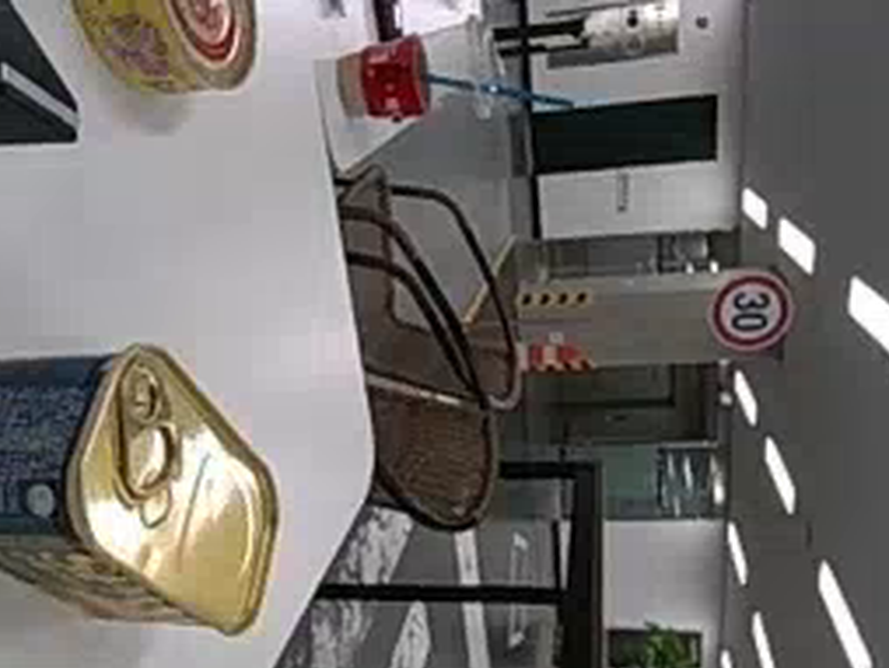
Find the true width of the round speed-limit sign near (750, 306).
~1.5 ft.

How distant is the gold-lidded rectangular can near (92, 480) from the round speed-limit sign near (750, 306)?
~15.0 ft.

